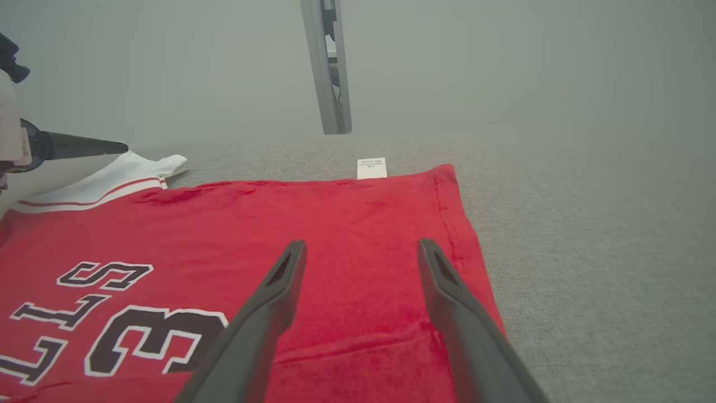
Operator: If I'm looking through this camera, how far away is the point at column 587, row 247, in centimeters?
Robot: 17.2 centimetres
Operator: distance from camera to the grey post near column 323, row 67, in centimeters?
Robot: 57.8 centimetres
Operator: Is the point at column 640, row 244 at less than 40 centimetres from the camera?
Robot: yes
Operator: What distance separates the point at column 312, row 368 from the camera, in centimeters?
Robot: 12.2 centimetres
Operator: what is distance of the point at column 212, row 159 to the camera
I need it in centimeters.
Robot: 32.1 centimetres
